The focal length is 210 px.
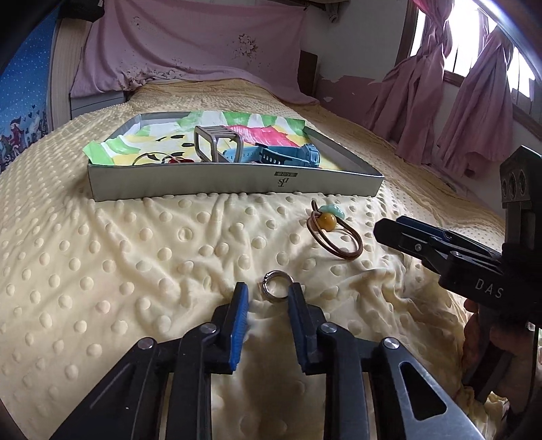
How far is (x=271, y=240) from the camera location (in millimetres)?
158

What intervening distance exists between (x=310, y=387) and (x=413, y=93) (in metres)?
1.144

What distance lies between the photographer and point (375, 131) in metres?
0.940

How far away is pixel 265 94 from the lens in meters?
1.021

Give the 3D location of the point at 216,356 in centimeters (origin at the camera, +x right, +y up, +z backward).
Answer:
(-1.9, -4.5, -6.7)

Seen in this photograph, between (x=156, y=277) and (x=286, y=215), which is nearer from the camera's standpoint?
(x=156, y=277)

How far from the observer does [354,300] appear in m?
0.120

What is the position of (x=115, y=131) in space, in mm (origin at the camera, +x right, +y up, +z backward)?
(-201, 138, -195)

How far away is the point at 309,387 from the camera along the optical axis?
8.4cm

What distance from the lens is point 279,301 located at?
0.124 meters

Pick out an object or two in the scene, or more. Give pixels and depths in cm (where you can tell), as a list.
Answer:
- grey tray [234,184]: 18.1 cm
- amber bead [328,221]: 17.7 cm
- small silver ring [278,286]

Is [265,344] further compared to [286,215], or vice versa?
[286,215]

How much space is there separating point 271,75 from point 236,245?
5.695 feet

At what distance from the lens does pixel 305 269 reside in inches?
5.53

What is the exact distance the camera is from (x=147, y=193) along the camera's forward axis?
0.507 feet

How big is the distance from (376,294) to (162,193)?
0.187 m

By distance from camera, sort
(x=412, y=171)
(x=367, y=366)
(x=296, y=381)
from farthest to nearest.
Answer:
(x=412, y=171) → (x=296, y=381) → (x=367, y=366)

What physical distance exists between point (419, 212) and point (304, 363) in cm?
54.5
